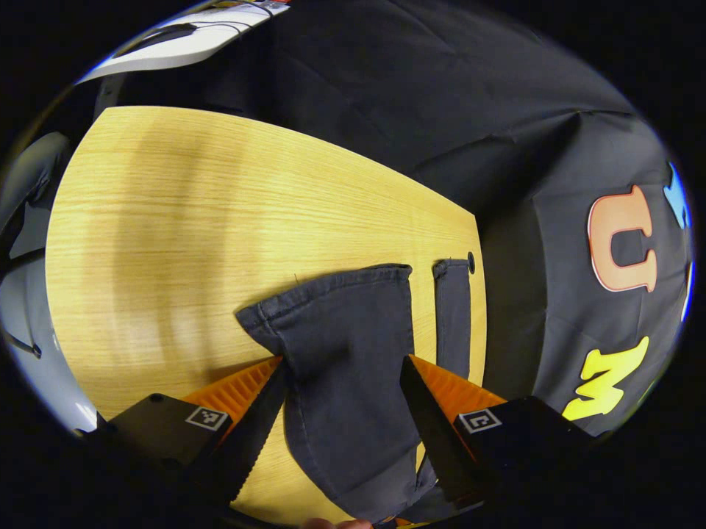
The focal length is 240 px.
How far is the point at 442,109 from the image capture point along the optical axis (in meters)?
0.434

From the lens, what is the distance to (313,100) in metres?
0.457

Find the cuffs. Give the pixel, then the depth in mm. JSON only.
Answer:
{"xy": [332, 283], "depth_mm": 162}

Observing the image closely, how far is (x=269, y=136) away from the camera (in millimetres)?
137

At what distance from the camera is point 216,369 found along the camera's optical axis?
0.100 meters

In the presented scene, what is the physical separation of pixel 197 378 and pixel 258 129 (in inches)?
7.16

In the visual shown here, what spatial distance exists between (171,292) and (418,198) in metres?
0.298

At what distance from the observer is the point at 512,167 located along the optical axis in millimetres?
488

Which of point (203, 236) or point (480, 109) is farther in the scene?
point (480, 109)

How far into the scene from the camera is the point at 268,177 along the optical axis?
13.7 cm

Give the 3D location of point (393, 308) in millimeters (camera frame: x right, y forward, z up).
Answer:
(38, 216, -47)

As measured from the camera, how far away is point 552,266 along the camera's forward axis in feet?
1.415

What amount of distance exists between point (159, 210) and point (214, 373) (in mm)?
102

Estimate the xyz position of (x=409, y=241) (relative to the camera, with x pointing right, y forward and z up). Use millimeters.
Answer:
(64, 262, 30)

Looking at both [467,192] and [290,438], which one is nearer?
[290,438]

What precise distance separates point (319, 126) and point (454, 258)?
52.3 cm

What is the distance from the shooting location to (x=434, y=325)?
288 millimetres

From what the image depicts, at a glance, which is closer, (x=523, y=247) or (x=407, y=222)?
(x=407, y=222)
